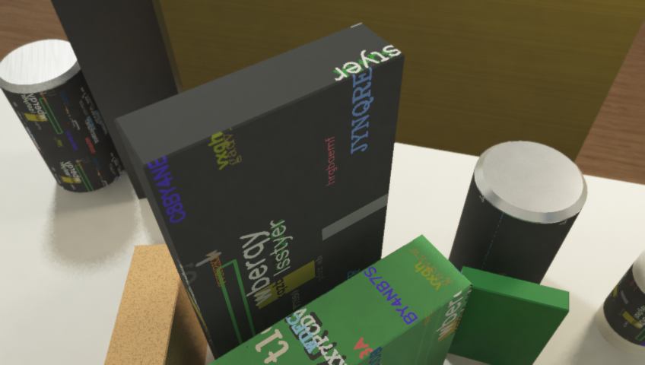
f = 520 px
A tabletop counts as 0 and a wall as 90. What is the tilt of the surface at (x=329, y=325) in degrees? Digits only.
0
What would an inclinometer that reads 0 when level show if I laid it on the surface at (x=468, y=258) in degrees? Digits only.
90
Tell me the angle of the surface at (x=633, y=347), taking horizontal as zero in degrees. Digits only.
90
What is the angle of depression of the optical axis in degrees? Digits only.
48
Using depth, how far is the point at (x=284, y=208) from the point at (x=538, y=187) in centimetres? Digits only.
15.8
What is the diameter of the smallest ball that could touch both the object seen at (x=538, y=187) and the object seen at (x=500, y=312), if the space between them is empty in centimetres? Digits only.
2.1
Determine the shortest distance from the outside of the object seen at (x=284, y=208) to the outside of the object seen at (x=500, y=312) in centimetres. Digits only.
4.9
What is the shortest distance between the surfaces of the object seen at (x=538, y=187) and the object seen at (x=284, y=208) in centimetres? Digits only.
5.9
